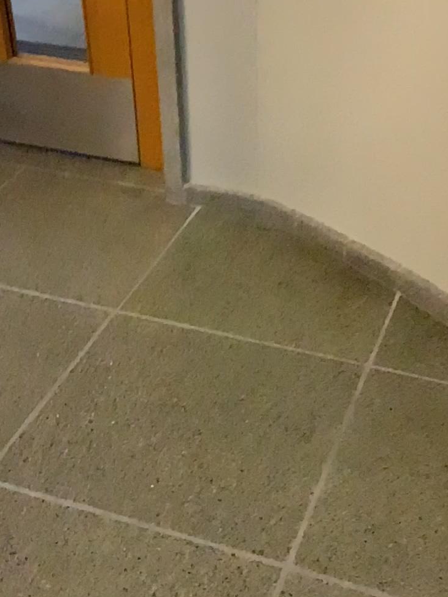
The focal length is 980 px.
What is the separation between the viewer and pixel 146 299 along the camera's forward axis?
280 centimetres

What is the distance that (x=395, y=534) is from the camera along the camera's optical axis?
2.06 m

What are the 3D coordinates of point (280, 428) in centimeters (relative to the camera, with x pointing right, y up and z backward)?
(13, -31, -233)

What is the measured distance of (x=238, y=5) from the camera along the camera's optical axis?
2783 mm

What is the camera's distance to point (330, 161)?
110 inches

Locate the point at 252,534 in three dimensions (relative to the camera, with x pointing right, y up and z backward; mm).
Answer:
(60, -500, -2072)

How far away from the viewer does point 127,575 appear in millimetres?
1995

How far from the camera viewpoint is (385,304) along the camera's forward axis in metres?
2.73

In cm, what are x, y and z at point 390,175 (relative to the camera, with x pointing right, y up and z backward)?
(45, 33, -262)

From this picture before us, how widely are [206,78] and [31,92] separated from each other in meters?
0.78

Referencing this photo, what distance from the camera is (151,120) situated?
3.26m

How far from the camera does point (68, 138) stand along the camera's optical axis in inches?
135

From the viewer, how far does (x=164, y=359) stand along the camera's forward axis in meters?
2.56
